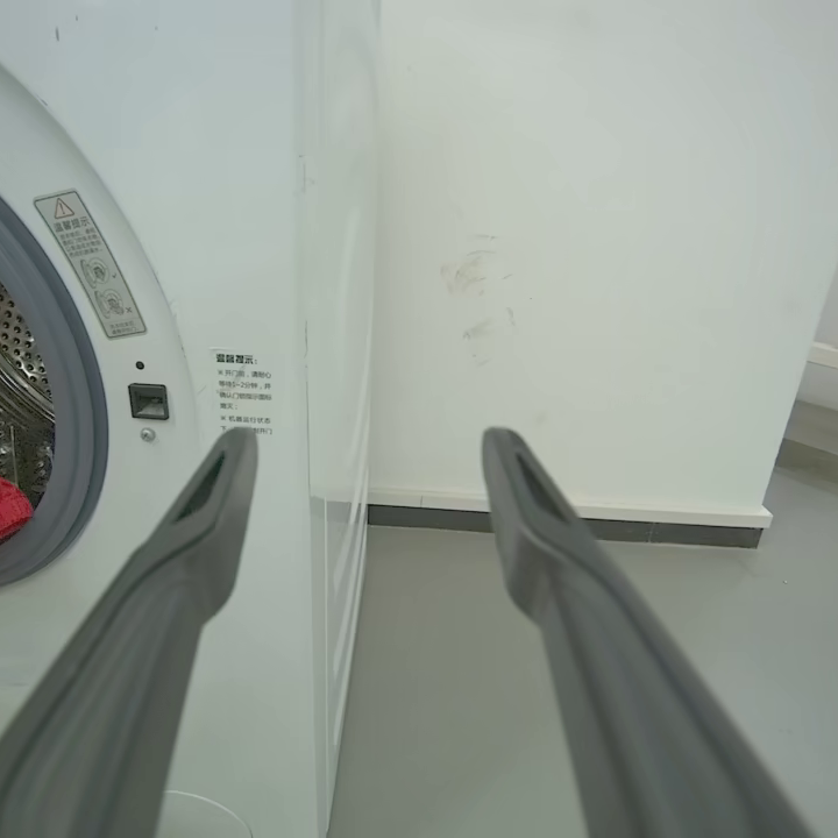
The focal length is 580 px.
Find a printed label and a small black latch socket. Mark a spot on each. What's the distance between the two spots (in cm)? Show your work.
Printed label: pixel (62, 207), depth ≈ 30.5 cm
Small black latch socket: pixel (149, 393), depth ≈ 34.4 cm
Difference in the image plane ≈ 10.4 cm
Depth difference = 34.4 − 30.5 = 3.9 cm
Total distance = √(difference in the image plane² + depth difference²) = √(10.4² + 3.9²) = 11.1 cm
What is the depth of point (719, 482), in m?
0.95
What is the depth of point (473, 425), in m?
0.97
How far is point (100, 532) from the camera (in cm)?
39.3
